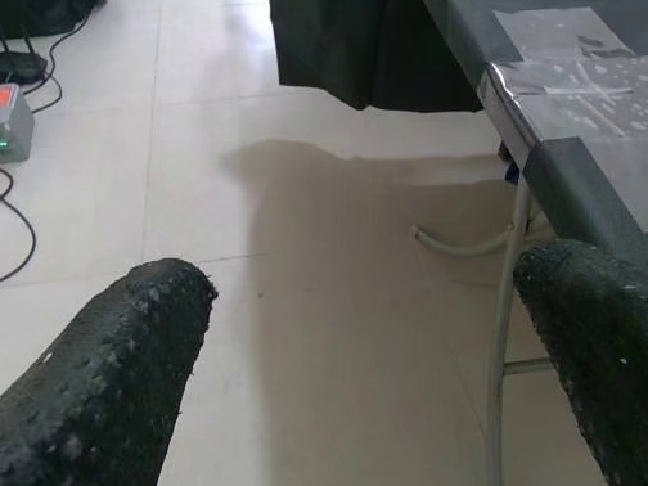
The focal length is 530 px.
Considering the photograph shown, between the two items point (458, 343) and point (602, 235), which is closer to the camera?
point (602, 235)

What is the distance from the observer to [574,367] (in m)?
0.08

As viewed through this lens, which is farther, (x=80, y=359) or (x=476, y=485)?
(x=476, y=485)

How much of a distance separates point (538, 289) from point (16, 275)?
1.04 metres

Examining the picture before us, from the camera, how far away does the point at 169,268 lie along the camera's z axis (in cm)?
9.0

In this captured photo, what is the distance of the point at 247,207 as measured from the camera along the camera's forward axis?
1084mm

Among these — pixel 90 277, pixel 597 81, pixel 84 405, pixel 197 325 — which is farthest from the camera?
pixel 90 277

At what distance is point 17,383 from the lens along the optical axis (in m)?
0.06

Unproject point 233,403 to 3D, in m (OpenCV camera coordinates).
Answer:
(-0.142, 0.250, 0.825)

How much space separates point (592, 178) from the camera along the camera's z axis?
20.3cm

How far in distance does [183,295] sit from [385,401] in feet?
2.61

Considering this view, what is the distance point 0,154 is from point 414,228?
0.89 metres

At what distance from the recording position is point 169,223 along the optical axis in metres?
1.03

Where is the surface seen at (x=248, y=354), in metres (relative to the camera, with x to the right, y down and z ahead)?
(-0.125, 0.184, 0.875)

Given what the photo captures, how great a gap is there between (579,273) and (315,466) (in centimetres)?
77.0

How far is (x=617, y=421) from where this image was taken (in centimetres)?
7.1

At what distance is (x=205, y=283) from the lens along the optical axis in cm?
10.1

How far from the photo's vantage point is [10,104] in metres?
1.11

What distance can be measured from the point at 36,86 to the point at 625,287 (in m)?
1.50

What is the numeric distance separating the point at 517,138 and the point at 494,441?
626mm

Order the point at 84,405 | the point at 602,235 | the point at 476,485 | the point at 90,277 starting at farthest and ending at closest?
the point at 90,277 > the point at 476,485 > the point at 602,235 > the point at 84,405

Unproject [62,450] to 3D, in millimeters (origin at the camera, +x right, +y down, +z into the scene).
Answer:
(-28, 22, 57)

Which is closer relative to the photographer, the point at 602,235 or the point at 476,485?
the point at 602,235
